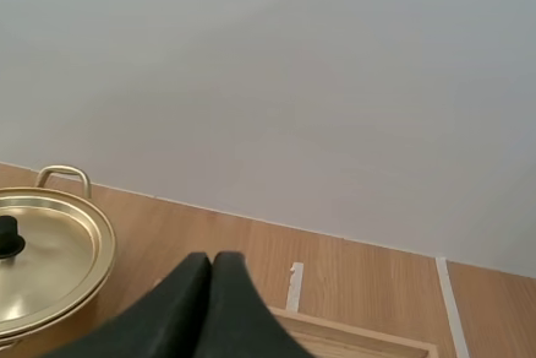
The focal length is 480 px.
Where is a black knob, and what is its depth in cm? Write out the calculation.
Position in the image: (5, 243)
Opposite edges: (2, 215), (7, 258)
Size in the image = √((7 - 2)² + (258 - 215)²) = 43 px
Actual size ≈ 3.3 cm
Distance = focal length × actual size / size in the image = 480 × 3.3 / 43 = 36.8 cm
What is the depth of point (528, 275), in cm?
54.7
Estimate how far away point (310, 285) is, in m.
0.490
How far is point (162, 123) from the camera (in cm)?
53.1
